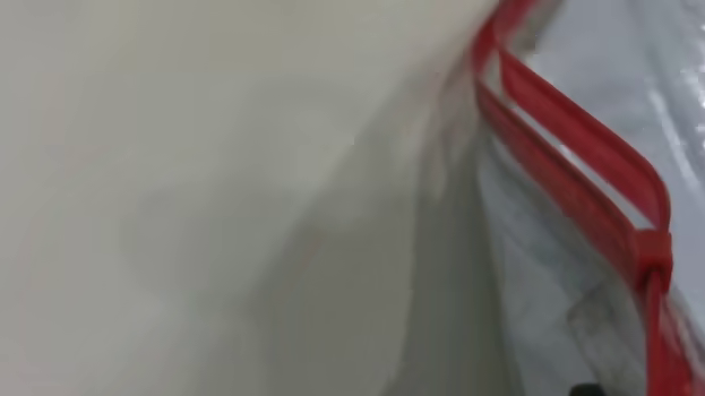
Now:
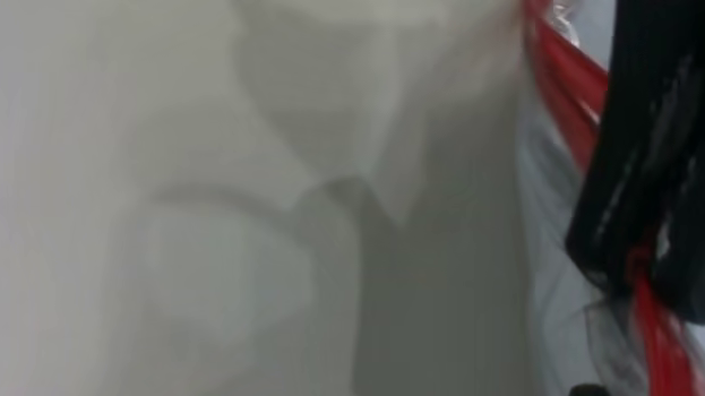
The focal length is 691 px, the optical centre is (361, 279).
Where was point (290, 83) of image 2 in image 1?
[440, 96]
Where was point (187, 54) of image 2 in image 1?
[354, 50]
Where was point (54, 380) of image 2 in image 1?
[194, 301]
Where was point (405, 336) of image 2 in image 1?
[519, 348]
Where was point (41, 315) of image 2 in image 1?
[192, 238]
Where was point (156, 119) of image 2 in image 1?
[320, 96]
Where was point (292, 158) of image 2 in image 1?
[434, 161]
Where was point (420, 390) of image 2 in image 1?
out of view
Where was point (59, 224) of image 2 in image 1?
[221, 164]
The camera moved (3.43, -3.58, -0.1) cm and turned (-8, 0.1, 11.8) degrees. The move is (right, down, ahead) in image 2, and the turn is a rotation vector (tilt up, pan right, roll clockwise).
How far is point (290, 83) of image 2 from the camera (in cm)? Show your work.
In image 1: (440, 96)
Lens distortion: small
With the camera's turn undone = (440, 96) rotated by (8, -0.1, -11.8) degrees = (391, -24)
Shift in y = -24 − 83 = -107 px
Pixels from centre = -24 − 279 = -303 px
Depth = (focal length × move down − pixels from centre × move ahead) ÷ shift = (691 × (-3.58) − (-303) × (-0.1)) ÷ (-107) = (-2473.78 − 30.3) ÷ (-107) = -2504.08 ÷ (-107) = 23.4 cm
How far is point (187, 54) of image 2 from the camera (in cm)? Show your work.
In image 1: (354, 50)
Lens distortion: small
With the camera's turn undone = (354, 50) rotated by (8, -0.1, -11.8) degrees = (293, -55)
Shift in y = -55 − 54 = -109 px
Pixels from centre = -55 − 279 = -334 px
Depth = (focal length × move down − pixels from centre × move ahead) ÷ shift = (691 × (-3.58) − (-334) × (-0.1)) ÷ (-109) = (-2473.78 − 33.4) ÷ (-109) = -2507.18 ÷ (-109) = 23.0 cm
